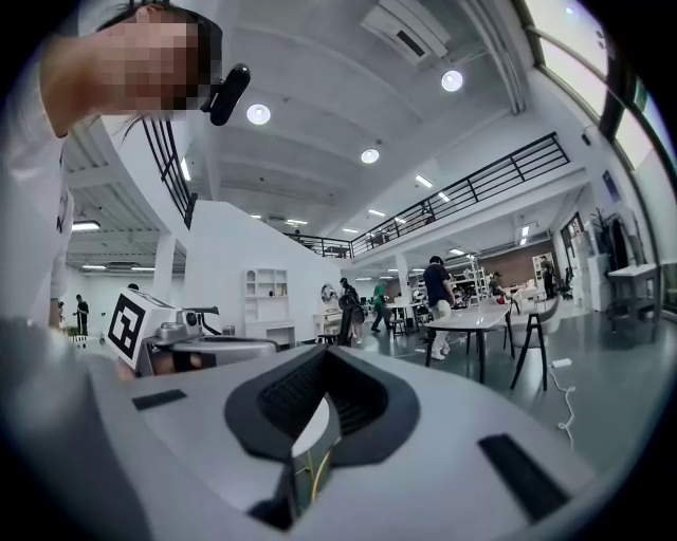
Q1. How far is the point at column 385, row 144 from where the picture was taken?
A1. Maybe 405 cm.

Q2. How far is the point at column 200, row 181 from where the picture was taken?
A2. Maybe 397 cm.

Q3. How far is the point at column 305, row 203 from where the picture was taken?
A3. Maybe 668 cm.

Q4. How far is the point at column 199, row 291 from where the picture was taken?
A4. Maybe 262 cm.

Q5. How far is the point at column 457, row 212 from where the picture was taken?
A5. Maybe 301 cm.

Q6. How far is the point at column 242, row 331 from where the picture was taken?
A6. Maybe 288 cm.

